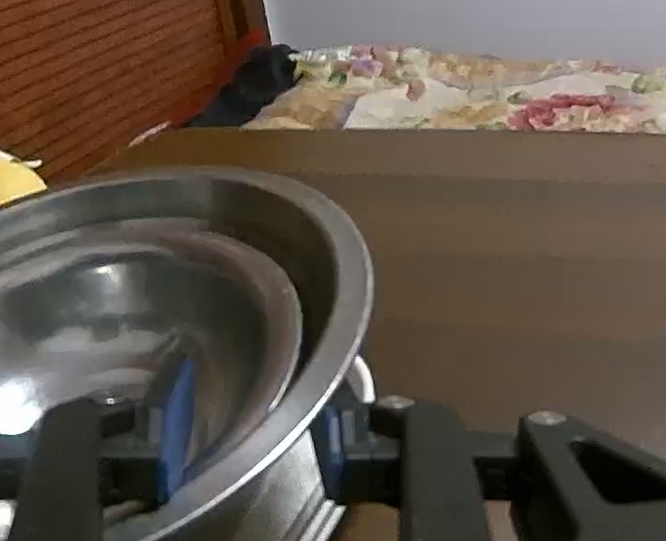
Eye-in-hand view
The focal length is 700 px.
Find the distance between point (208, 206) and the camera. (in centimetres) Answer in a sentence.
That's 20 centimeters.

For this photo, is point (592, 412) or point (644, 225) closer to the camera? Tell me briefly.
Point (592, 412), it seems.

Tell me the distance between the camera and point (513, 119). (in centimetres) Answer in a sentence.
The depth is 122 centimeters.

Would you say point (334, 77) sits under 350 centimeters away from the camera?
Yep

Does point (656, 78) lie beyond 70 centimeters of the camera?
Yep

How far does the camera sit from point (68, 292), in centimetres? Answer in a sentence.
I'd estimate 20 centimeters.

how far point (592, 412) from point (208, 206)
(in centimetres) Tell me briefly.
About 15 centimeters apart.

